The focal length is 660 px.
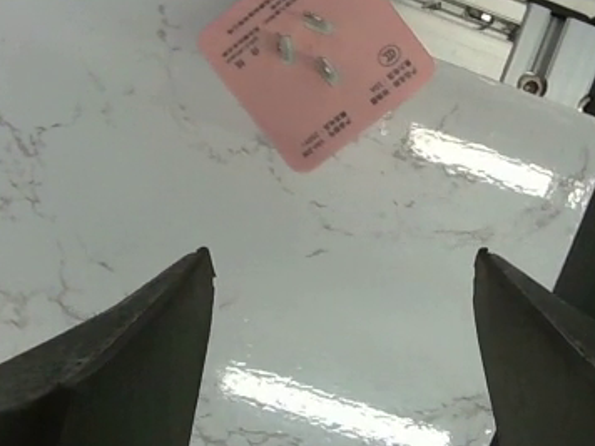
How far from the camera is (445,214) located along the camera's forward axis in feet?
0.92

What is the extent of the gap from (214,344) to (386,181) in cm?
10.5

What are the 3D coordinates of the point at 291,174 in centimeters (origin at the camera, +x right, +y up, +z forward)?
(-0.2, 2.1, 28.1)

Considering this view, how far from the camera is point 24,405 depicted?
2.85 inches

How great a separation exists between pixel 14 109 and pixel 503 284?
23.6cm

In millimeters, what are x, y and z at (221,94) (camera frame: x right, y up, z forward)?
(-32, 55, 277)

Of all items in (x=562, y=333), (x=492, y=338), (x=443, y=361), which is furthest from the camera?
(x=443, y=361)

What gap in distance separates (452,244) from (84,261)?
6.33 inches

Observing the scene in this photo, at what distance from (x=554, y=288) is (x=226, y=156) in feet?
0.51

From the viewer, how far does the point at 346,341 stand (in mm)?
294

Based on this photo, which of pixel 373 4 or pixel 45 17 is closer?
pixel 373 4

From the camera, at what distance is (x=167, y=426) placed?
0.12m

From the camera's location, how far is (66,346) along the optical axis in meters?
0.10

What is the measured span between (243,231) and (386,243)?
6.3 centimetres

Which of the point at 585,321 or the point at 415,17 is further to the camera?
the point at 415,17

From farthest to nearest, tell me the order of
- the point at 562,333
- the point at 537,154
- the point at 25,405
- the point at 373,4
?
the point at 537,154 → the point at 373,4 → the point at 562,333 → the point at 25,405

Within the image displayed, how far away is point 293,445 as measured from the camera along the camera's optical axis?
305 millimetres

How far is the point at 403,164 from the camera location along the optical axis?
0.28 metres

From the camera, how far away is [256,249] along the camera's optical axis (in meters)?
0.29

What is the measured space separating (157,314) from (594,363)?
68 mm

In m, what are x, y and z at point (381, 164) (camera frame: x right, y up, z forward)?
(0.037, 0.025, 0.278)

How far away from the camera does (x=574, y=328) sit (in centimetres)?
9.6

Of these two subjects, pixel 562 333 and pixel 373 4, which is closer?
pixel 562 333
